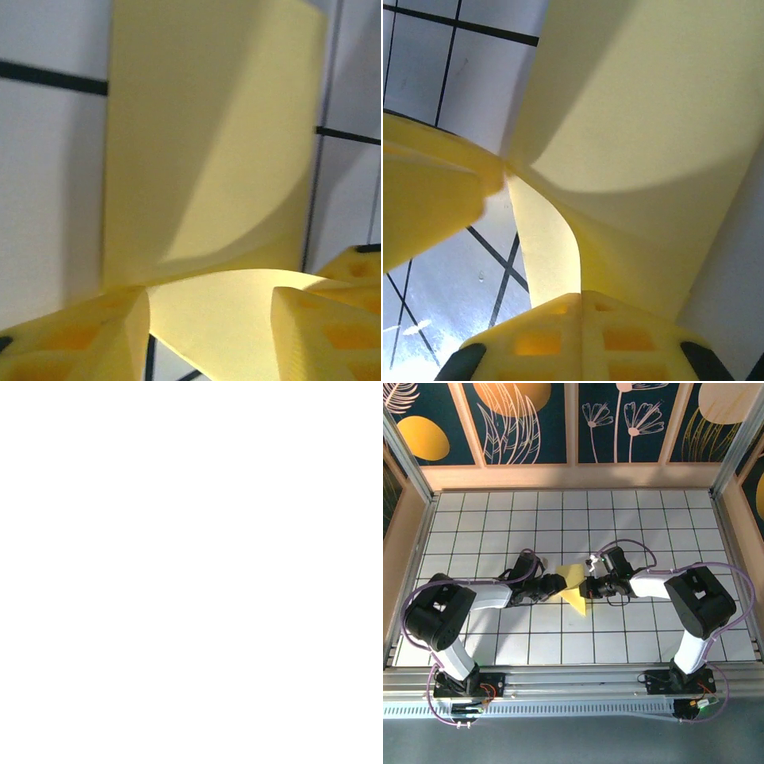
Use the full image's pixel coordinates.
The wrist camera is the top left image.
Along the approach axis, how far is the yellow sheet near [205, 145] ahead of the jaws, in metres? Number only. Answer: 0.037
